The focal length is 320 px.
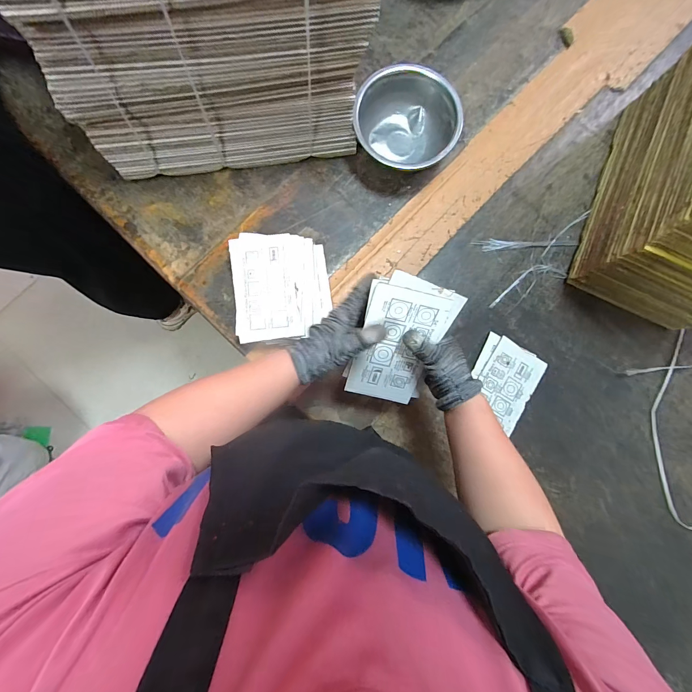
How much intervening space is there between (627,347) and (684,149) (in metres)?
0.32

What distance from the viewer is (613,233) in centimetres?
50.3

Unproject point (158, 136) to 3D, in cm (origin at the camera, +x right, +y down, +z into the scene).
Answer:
(-28.8, -32.1, 48.4)

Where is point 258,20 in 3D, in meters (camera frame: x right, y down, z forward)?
(-0.101, -0.374, 0.364)

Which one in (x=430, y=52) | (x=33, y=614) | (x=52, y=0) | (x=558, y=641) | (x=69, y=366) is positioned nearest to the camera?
(x=33, y=614)

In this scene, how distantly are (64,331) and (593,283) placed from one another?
1.70 metres

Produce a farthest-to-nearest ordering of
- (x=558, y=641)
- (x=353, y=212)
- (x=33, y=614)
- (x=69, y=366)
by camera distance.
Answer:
(x=69, y=366) > (x=353, y=212) > (x=558, y=641) > (x=33, y=614)

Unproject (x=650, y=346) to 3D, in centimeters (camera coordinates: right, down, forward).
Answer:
(56.9, 0.2, 59.0)

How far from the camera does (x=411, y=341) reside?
1.249ft

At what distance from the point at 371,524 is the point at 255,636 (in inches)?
3.68

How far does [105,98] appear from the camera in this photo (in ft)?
1.35

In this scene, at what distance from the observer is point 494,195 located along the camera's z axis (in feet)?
1.94

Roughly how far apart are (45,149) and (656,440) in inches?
46.68

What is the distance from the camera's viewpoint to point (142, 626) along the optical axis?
0.419 ft

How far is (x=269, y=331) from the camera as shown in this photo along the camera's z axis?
1.596ft

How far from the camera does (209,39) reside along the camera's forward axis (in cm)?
37.1

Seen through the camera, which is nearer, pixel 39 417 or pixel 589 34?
pixel 589 34

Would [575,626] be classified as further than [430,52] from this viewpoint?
No

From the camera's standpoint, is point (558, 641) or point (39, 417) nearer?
point (558, 641)

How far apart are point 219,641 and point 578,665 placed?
0.632ft

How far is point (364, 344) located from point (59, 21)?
467 mm

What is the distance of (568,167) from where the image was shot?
61.1cm

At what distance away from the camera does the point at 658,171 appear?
471 mm
